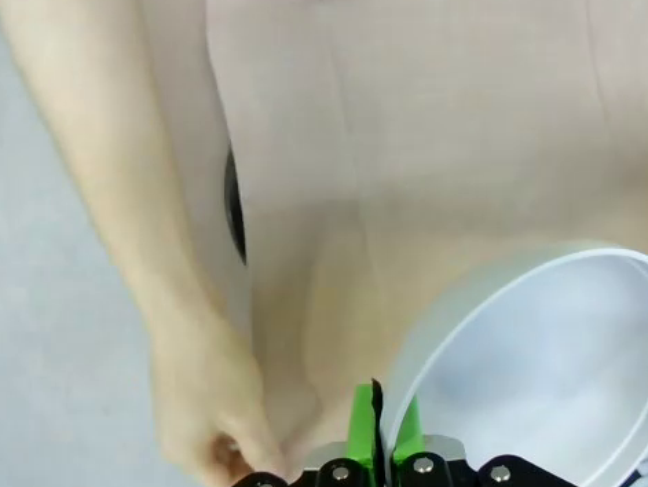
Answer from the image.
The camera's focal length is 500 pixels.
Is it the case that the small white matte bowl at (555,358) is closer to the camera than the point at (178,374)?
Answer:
yes
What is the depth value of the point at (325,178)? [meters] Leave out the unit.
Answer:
0.374
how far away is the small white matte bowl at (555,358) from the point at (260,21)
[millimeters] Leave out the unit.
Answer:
310
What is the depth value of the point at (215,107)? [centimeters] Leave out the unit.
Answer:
36.8
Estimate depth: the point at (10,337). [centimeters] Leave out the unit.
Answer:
39.8
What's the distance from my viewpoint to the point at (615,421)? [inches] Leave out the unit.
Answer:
6.2
